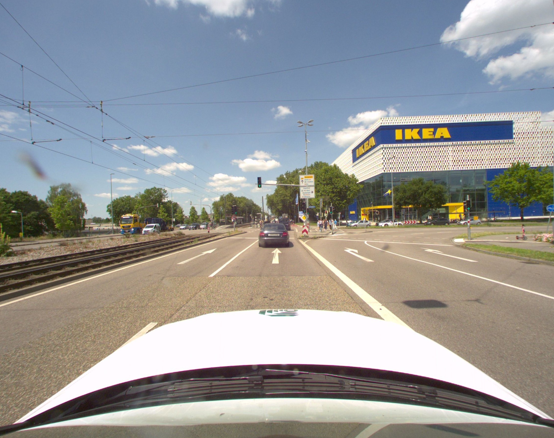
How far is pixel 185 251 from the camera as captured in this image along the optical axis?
12290 millimetres

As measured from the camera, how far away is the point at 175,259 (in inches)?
381

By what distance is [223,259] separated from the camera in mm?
9510

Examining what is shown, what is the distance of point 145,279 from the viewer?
632cm

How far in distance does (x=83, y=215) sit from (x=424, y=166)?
337ft

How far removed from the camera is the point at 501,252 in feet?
33.5

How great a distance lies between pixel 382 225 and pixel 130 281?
44.5 meters

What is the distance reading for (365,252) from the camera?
37.5ft

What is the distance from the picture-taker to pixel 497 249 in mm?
10666

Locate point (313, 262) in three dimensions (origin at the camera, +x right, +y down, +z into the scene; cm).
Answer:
(132, 153, 860)

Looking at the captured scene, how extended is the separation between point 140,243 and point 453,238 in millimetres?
27476

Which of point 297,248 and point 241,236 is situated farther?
point 241,236

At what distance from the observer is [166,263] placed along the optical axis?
348 inches

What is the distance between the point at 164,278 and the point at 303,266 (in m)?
4.15

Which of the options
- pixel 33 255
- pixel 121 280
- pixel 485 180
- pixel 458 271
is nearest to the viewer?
pixel 121 280

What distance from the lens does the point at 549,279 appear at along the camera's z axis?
5898 millimetres

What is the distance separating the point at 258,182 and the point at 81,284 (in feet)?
66.9

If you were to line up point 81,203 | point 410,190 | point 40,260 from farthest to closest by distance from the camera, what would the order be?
point 81,203, point 410,190, point 40,260

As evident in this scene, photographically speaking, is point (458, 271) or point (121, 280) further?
point (458, 271)

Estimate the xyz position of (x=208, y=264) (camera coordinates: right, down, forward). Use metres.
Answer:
(-2.45, 1.60, 8.56)

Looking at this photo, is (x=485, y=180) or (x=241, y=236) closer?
(x=241, y=236)

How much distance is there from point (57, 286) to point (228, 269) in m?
4.14

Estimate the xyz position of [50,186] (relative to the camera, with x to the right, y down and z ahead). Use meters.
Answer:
(-64.41, -9.07, 67.35)
